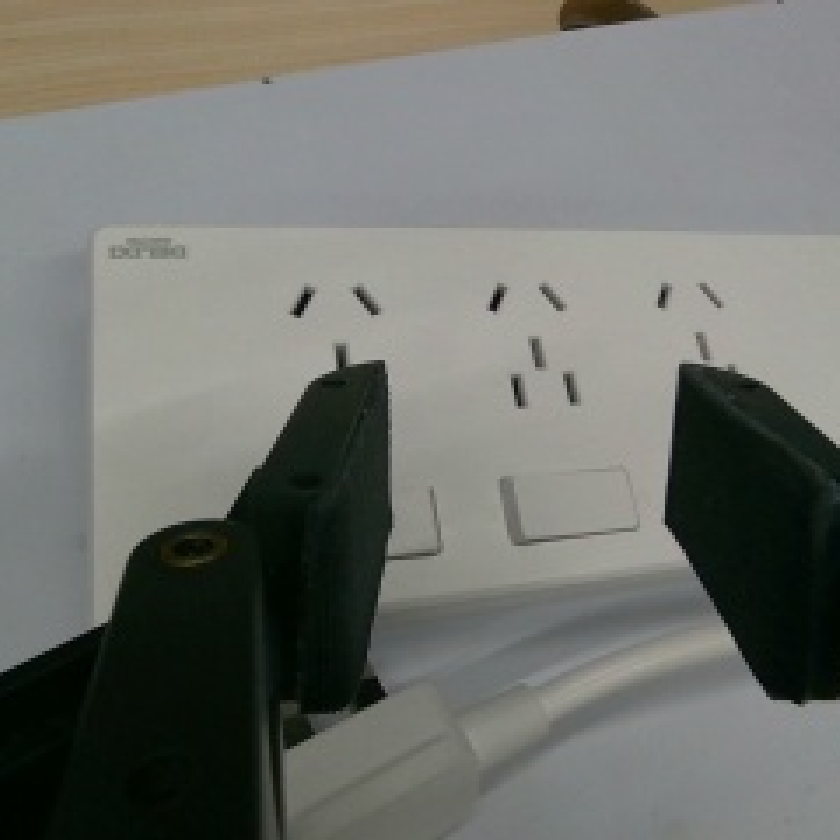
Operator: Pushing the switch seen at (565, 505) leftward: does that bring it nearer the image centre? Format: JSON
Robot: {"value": "yes"}
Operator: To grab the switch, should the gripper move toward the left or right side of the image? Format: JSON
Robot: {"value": "right"}
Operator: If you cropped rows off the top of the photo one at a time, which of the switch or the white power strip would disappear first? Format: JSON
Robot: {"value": "the white power strip"}
